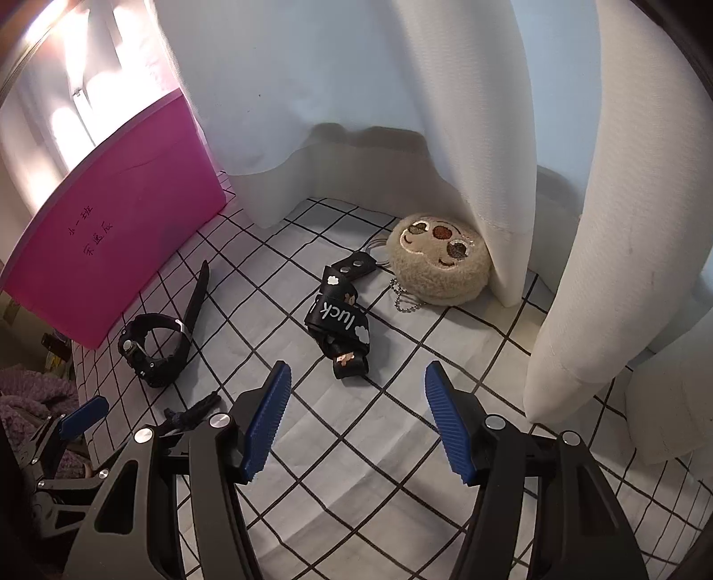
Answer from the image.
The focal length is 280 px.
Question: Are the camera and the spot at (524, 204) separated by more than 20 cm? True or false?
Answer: False.

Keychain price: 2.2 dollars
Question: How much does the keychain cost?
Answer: The keychain costs 2.2 dollars.

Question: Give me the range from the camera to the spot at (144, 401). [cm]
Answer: About 18.7 cm.

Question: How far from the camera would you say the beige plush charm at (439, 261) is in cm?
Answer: About 16.3 cm.

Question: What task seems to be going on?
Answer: Picking up small accessories with a gripper

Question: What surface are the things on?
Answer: A white cloth with a black grid

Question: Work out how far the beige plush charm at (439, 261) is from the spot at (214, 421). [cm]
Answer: About 14.6 cm.

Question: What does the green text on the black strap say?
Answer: The text is white; it says "luck".

